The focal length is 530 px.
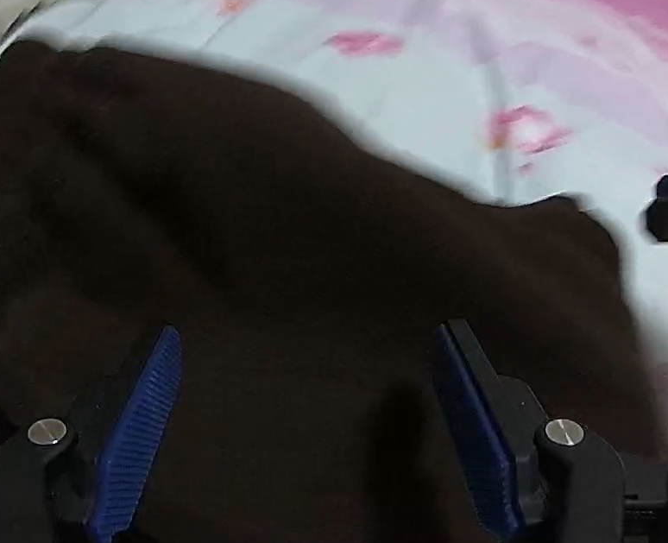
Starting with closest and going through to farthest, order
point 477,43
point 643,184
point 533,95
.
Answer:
point 643,184 → point 533,95 → point 477,43

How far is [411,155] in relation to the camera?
0.344m

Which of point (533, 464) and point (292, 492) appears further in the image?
point (292, 492)

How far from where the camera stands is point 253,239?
13.5cm

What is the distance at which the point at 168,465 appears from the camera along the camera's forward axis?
113 mm

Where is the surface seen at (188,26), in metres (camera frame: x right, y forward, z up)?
(-0.125, 0.408, 0.208)

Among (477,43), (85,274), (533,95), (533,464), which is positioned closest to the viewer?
(533,464)

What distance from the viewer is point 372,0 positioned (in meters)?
0.515

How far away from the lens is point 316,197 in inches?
5.32

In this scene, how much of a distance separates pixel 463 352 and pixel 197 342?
6.8cm

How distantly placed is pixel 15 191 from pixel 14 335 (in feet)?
0.143

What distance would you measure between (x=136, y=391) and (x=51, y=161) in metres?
0.085

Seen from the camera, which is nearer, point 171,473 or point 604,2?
point 171,473

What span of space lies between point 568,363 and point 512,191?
23.3 centimetres

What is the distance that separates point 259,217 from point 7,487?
92 mm

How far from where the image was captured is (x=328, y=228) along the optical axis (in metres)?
0.136

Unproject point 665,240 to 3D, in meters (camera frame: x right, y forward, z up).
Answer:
(0.139, 0.191, 0.008)

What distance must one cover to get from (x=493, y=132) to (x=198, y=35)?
254mm

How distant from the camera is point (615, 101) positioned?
0.488m

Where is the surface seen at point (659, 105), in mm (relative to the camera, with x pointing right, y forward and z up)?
(400, 533, 184)

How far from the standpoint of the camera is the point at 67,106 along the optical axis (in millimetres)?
138

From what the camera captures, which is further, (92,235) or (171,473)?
(92,235)

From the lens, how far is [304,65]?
0.385m
